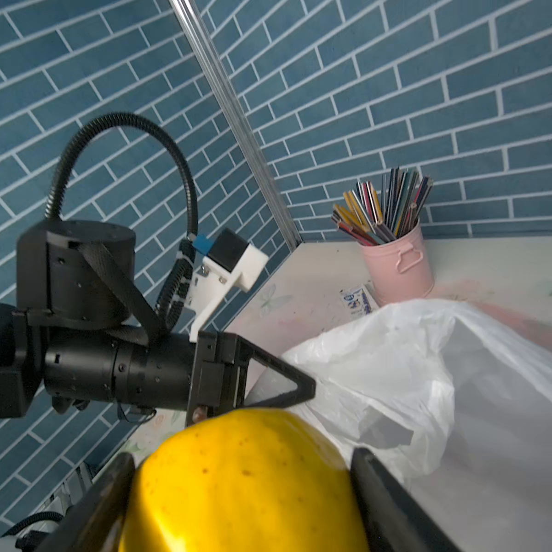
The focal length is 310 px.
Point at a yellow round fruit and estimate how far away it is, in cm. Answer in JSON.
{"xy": [244, 478], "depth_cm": 7.4}
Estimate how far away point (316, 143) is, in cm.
68.3
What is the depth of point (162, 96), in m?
0.675
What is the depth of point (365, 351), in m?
0.227
